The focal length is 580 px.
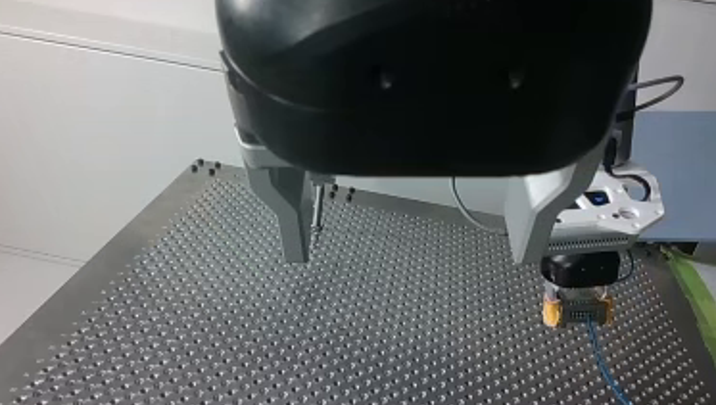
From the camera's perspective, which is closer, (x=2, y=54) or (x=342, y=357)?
(x=342, y=357)

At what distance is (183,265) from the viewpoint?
756 millimetres

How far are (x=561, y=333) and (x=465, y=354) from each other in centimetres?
14.7

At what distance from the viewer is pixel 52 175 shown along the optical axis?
165.5cm

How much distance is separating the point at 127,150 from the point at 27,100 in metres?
0.28

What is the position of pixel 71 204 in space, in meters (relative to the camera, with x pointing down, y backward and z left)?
(0.006, -1.693, 0.818)

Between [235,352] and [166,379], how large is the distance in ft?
0.25

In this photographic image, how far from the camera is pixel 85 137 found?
158.3 cm

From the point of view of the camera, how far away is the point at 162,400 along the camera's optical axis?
0.56m

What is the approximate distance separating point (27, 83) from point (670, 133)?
1557 millimetres

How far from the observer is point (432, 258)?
85.3 cm

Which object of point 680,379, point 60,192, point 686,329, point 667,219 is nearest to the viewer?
point 680,379

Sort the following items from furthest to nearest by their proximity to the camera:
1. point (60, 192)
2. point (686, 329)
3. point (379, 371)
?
point (60, 192)
point (686, 329)
point (379, 371)

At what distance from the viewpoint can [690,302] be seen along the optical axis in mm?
840

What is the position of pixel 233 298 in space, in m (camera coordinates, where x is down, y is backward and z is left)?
(0.117, -0.711, 0.152)

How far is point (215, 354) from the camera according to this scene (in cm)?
62.4

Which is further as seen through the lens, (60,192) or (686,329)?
(60,192)

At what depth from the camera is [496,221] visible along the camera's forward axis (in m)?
0.99

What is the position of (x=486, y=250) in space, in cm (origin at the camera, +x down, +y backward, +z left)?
(7.4, -89.6, -19.9)

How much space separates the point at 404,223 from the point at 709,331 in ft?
1.49

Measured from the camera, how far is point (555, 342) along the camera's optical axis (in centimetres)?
71.6

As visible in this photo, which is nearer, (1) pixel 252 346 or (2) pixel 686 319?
(1) pixel 252 346

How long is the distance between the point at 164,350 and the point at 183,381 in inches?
2.01
